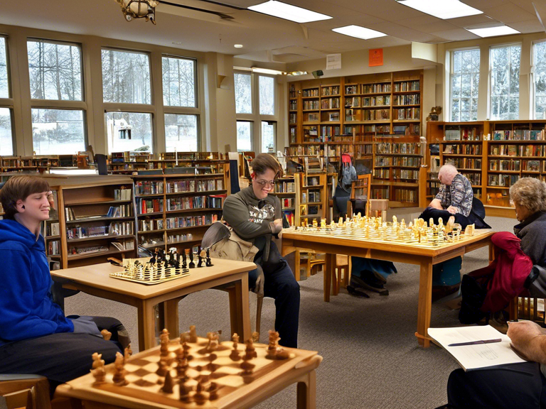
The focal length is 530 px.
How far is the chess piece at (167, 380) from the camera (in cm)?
150.4
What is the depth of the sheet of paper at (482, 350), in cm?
204.9
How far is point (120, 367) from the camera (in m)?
1.583
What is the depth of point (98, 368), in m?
1.590
